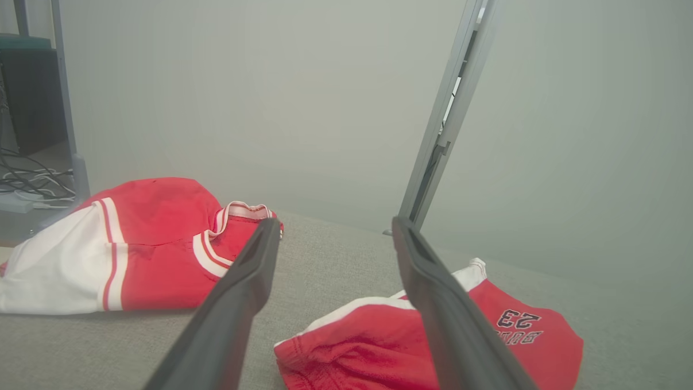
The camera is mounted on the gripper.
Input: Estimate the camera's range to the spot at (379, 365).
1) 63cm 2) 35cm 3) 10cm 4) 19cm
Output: 4
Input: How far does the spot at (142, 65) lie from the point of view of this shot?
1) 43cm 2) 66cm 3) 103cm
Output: 2
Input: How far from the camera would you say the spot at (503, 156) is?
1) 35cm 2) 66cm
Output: 2
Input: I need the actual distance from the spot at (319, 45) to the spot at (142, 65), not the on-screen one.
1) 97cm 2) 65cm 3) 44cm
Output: 3
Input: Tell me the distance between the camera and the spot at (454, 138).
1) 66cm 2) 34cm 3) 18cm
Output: 1
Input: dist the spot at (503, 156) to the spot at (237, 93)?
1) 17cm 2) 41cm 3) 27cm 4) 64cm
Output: 4
